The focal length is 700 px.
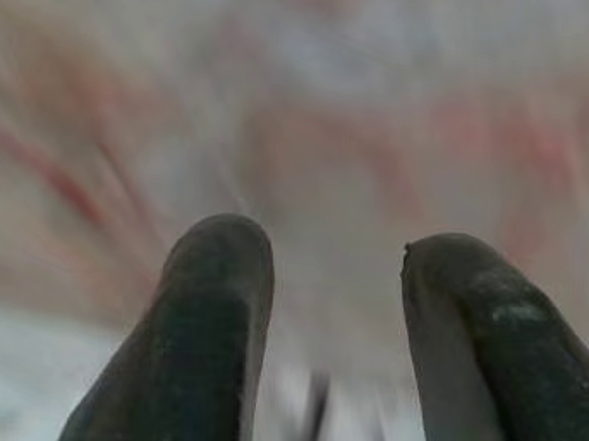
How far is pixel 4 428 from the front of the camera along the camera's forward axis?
2.581ft

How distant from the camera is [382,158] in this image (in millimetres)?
327

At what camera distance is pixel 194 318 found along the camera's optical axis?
68mm

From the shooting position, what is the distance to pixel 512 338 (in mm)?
69

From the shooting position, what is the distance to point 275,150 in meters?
0.34

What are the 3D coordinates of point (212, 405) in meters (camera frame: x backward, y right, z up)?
(-0.060, -0.007, -0.016)

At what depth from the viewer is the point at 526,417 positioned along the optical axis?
61mm

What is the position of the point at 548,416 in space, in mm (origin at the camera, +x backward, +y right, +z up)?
(-61, 22, -17)

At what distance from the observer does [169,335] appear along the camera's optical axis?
0.214 ft

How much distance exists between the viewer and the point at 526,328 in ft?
0.23

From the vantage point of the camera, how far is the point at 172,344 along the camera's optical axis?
0.06 m

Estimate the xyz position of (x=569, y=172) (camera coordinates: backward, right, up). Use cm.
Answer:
(-31.3, 12.4, 2.2)
